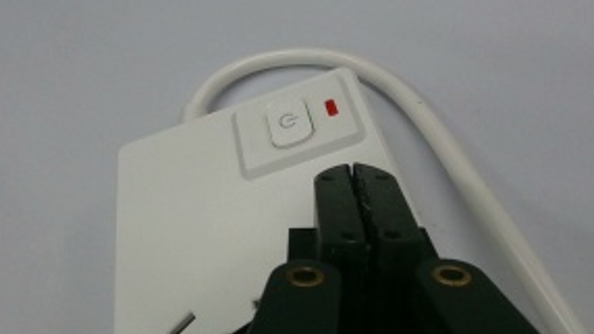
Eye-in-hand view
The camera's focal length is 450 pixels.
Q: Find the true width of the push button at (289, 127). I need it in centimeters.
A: 1.2 cm
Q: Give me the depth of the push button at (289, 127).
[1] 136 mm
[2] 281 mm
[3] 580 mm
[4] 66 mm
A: 1
